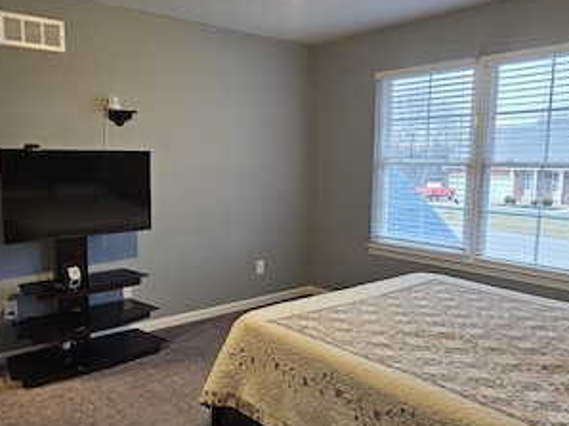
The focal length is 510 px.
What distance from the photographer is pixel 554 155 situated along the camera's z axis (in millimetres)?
3340

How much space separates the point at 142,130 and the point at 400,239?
7.36 feet

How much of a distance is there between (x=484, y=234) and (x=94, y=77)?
298 cm

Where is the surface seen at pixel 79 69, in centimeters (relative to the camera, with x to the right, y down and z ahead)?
(-140, -96, 350)

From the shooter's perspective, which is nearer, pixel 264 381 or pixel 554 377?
pixel 554 377

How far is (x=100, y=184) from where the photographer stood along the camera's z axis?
3.35 m

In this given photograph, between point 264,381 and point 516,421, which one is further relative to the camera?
point 264,381

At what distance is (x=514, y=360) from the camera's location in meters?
1.94

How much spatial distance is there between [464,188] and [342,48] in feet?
5.60

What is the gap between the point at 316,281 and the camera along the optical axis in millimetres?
5089

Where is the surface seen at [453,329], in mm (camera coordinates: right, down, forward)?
(754, 527, 2288)

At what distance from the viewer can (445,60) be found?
3.85 m

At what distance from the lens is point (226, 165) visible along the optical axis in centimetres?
436

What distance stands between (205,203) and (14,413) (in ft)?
6.91

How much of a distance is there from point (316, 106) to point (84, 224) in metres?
2.52

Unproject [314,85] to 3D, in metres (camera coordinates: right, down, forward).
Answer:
(0.27, -1.20, 4.92)

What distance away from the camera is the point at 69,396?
2.89 meters

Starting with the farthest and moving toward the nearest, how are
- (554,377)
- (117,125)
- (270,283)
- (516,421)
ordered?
(270,283)
(117,125)
(554,377)
(516,421)

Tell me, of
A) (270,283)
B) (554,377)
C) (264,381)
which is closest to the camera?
(554,377)

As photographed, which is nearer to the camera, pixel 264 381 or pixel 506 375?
pixel 506 375

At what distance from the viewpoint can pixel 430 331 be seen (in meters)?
2.26

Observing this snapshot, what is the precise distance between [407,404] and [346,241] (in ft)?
10.1

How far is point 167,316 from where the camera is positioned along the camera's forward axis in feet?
13.6
